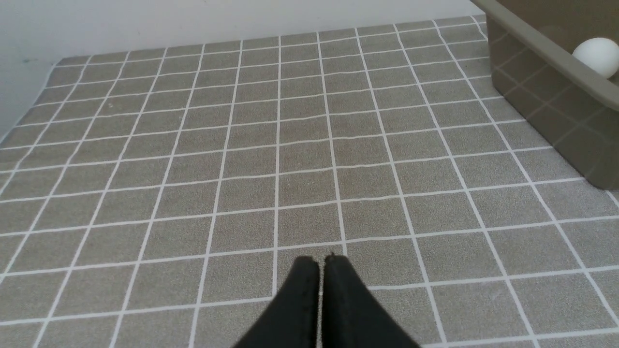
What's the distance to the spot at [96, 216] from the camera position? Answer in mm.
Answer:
Estimated at 341 millimetres.
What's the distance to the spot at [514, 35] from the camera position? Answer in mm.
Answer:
Estimated at 319 millimetres.
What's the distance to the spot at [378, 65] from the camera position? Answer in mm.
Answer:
Estimated at 491 millimetres.
